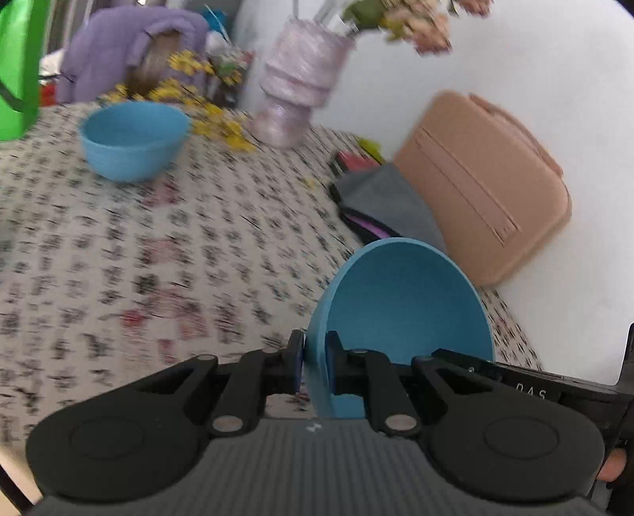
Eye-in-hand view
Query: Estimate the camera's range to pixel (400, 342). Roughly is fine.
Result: about 21 centimeters
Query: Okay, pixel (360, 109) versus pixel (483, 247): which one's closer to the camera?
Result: pixel (483, 247)
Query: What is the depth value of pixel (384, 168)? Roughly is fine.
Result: about 46 centimeters
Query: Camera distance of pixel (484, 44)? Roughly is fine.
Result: about 44 centimeters
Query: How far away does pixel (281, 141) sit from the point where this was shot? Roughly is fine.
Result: about 51 centimeters
